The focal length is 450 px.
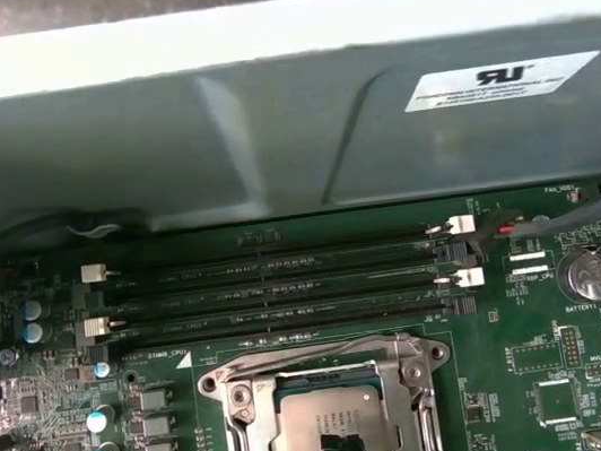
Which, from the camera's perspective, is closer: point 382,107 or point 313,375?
point 382,107

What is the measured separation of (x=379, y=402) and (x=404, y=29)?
0.158 meters

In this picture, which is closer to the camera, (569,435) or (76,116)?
(76,116)

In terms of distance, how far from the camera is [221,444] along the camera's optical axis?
0.574ft

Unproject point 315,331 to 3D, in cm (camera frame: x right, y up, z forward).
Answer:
(0.6, -4.3, 18.1)

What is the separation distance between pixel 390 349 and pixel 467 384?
0.035m

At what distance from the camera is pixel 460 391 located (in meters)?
0.180

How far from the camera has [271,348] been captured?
0.181 m

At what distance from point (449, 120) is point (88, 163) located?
0.281ft

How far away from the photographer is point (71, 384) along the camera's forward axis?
178 mm

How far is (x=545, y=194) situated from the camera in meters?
0.193

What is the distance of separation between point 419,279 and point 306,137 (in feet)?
0.343

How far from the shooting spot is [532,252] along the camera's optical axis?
18.9 centimetres

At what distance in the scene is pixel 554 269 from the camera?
0.619 ft

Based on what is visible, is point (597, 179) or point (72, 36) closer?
point (72, 36)

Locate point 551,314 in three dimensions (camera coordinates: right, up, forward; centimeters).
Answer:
(10.5, -3.7, 18.6)

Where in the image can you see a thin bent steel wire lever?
(372, 338)

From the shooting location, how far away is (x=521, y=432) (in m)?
0.178
